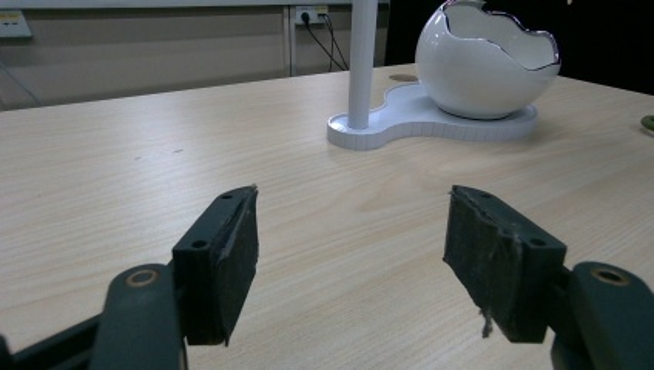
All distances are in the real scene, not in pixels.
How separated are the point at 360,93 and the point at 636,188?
22.6 centimetres

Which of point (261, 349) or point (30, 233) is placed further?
point (30, 233)

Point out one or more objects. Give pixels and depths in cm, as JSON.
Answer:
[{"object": "egg-shaped bowl", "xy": [483, 73], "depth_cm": 28.9}]

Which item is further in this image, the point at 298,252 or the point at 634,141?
the point at 634,141

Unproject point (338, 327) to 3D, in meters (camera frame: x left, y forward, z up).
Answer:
(-0.005, 0.146, -0.062)

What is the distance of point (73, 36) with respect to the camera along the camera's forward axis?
1133mm

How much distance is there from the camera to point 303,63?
1.601 meters

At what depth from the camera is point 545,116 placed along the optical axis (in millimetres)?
391

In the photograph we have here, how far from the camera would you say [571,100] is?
17.44 inches

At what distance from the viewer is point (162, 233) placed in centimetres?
19.7

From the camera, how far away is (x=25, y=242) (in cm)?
18.7

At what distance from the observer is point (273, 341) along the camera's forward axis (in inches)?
5.51

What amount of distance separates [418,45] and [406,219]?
20.8 cm

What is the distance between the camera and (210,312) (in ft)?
0.227

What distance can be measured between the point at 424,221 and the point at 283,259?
9.4cm

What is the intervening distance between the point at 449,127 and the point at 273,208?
0.197m

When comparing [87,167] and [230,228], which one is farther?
[87,167]

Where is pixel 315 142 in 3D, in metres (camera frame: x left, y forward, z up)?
(0.011, 0.314, 0.040)
